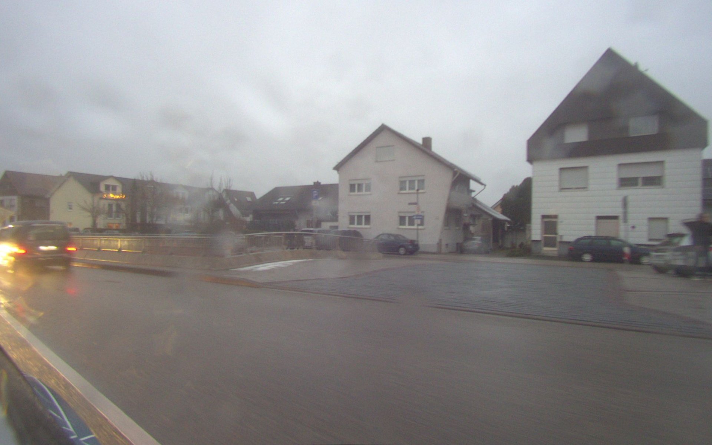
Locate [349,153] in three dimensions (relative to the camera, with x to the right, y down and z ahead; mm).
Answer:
(-89, -5645, 31811)

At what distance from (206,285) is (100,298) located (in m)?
2.36

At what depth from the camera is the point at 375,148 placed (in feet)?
102

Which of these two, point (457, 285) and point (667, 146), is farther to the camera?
point (667, 146)

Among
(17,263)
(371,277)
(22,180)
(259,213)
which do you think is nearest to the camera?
(371,277)

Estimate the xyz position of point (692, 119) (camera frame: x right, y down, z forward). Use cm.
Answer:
(1882, -543, 2039)

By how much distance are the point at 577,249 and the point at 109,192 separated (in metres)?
59.0

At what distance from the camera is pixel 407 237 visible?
82.3ft

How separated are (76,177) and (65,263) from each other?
5167cm

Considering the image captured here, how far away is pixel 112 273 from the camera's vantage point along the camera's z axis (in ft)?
41.7

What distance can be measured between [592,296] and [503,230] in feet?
142

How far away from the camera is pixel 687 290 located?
7.58 m

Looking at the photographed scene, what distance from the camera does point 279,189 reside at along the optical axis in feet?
188

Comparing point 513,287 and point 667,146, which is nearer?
point 513,287

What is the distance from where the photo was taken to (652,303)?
6295mm

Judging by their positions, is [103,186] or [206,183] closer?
[206,183]

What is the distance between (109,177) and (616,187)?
201ft

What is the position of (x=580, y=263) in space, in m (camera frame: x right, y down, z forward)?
(12.86, 2.29, 20.71)

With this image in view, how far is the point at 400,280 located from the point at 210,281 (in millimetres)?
5276

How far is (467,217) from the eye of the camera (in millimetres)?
35648

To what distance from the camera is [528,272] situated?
10464mm

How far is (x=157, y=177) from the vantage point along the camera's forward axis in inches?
2149

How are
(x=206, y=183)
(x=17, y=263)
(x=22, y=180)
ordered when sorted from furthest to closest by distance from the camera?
(x=22, y=180), (x=206, y=183), (x=17, y=263)
